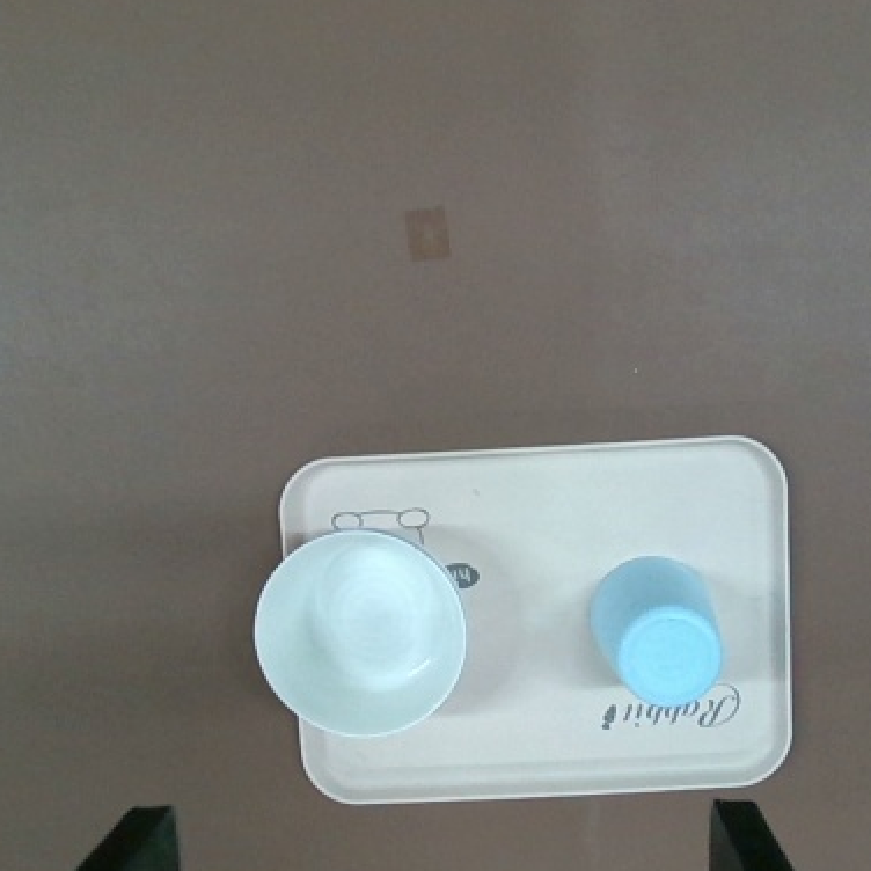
Is the tray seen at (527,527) within 1.1 centimeters of the gripper's line of approach? Yes or no?
Answer: no
Measure the sideways offset of the light blue cup from the jaws. Reply in plain English.
Answer: Lining my fingers up with the light blue cup takes a sideways move of 8.8 centimeters to the right.
The light blue cup is how far from the camera? Reply in plain English.
Answer: In camera coordinates, the light blue cup has a depth of 47.0 centimeters.
remaining gripper advance to the tray? Reply in plain English.
Answer: To be level with the tray, the gripper must still advance 38.8 centimeters.
